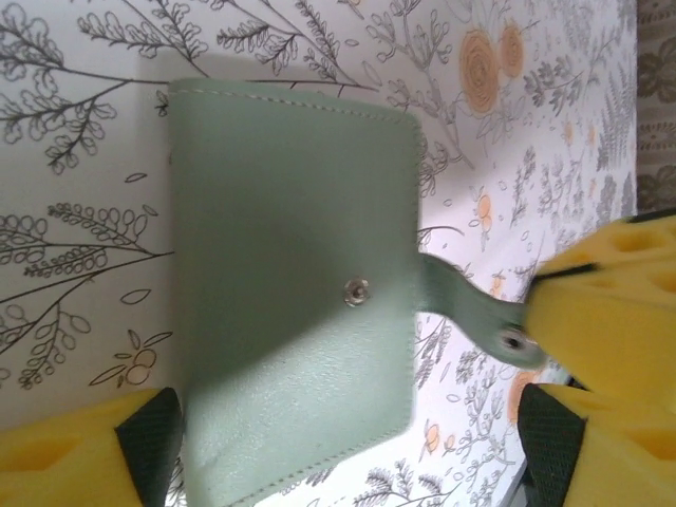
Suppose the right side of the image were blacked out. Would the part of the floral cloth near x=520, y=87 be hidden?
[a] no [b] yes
b
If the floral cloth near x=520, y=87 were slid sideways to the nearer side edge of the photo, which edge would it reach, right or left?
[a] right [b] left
a
